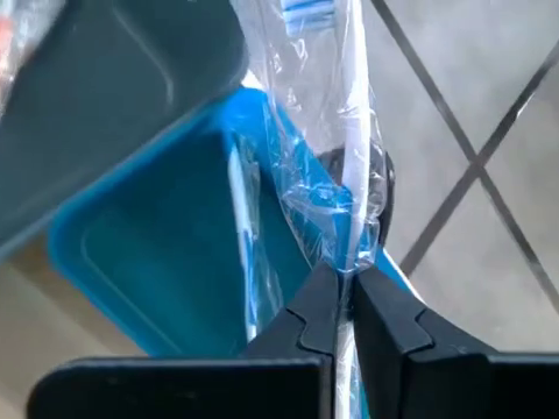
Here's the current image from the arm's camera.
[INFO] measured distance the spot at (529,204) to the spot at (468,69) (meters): 0.80
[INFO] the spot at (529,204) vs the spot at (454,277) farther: spot at (529,204)
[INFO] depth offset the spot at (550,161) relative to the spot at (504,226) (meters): 0.28
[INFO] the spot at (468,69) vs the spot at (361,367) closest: spot at (361,367)
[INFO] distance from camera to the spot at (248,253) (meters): 0.22
